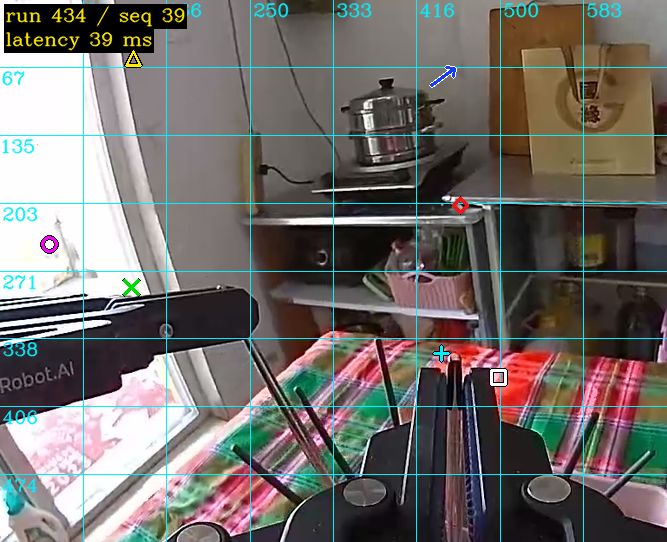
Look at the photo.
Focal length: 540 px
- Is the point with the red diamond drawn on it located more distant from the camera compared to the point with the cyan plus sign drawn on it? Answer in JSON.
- {"value": true}
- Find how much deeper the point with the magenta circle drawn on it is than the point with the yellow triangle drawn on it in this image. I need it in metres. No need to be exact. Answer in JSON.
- {"value_m": 2.3}
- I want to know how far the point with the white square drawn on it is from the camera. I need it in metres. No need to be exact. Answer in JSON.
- {"value_m": 0.6}
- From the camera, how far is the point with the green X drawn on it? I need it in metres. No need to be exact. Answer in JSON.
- {"value_m": 1.5}
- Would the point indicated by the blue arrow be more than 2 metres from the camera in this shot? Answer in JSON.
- {"value": false}
